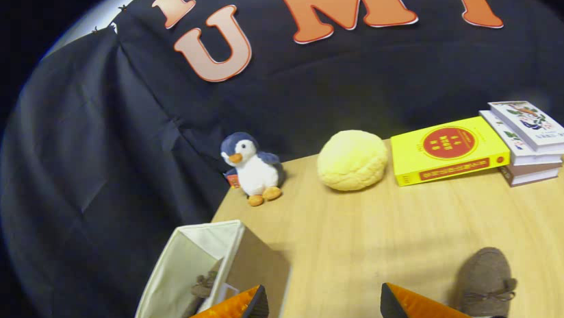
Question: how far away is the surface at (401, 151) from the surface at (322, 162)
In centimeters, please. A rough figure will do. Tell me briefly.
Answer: Straight line: 19 centimetres.

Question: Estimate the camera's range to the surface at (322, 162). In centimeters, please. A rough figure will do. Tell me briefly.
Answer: I'd estimate 50 centimetres.

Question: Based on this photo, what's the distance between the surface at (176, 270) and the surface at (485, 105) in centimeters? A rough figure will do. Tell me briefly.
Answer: Best guess: 91 centimetres.

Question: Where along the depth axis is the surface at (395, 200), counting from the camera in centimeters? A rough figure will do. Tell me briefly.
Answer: The surface at (395, 200) sits about 41 centimetres away.

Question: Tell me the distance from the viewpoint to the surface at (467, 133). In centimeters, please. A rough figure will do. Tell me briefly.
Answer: Somewhere near 39 centimetres.

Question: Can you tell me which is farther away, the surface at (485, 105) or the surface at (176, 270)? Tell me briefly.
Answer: It would be the surface at (485, 105).

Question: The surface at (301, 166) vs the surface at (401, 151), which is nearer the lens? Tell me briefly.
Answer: The nearer one is the surface at (401, 151).

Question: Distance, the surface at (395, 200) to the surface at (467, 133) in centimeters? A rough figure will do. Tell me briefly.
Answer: ~27 centimetres

